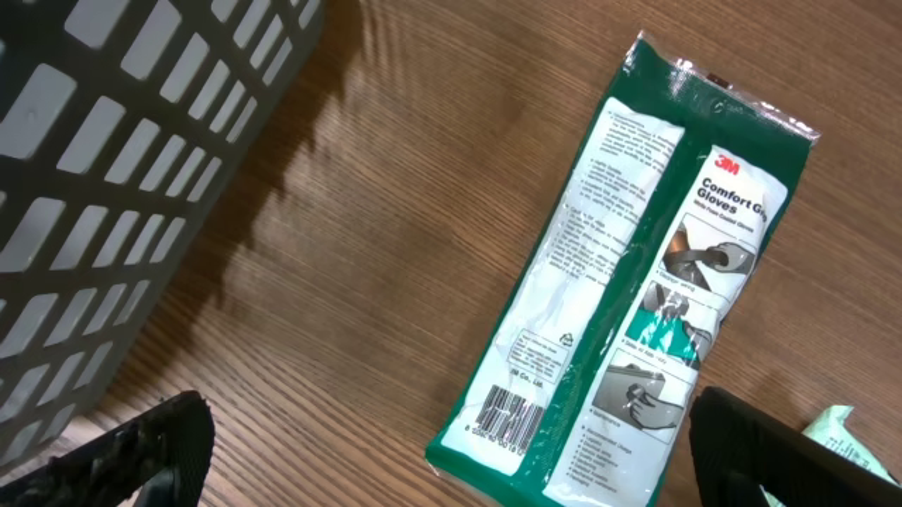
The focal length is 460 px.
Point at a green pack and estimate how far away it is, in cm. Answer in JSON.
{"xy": [555, 437], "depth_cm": 27.1}
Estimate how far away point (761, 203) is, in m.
0.284
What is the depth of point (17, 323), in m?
0.174
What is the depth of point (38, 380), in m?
0.209
